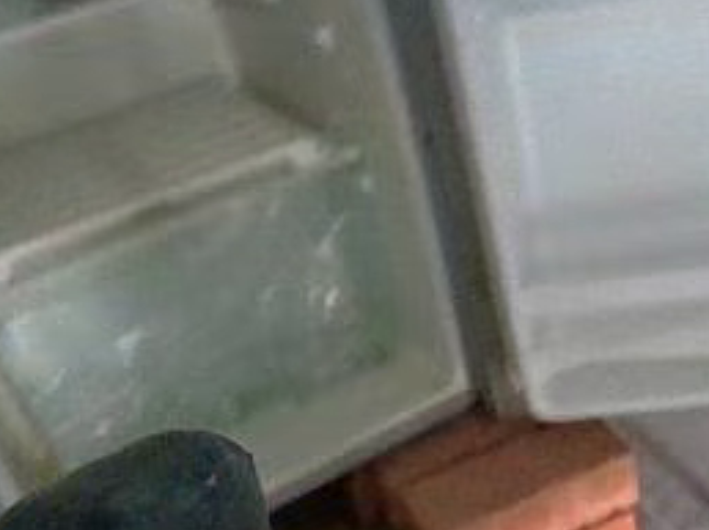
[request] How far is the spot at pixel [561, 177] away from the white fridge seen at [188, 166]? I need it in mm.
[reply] 310 millimetres
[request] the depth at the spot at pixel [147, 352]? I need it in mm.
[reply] 964 millimetres
